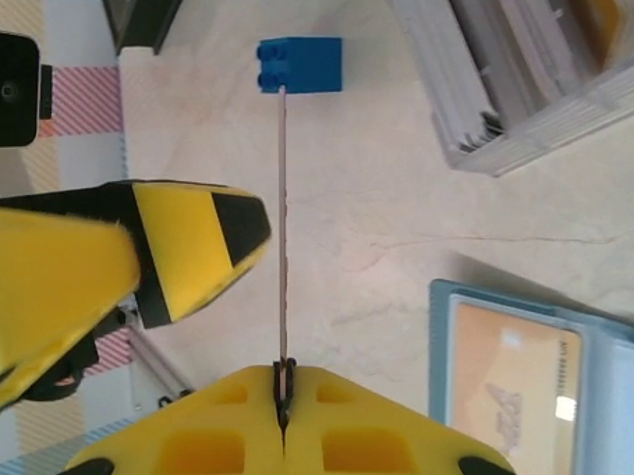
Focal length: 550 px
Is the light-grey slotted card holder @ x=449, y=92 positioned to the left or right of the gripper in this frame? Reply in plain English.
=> Horizontally, the light-grey slotted card holder @ x=449, y=92 is offset from the gripper to the right.
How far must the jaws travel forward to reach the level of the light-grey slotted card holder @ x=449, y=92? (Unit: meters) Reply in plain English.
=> In the gripper's forward direction, the gap from the tips to the light-grey slotted card holder @ x=449, y=92 measures 0.122 meters.
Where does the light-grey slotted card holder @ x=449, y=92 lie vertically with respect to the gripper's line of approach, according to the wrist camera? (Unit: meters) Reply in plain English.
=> Looking through the wrist camera, the vertical separation between the gripper's forward line and the light-grey slotted card holder @ x=449, y=92 is 0.018 meters up.
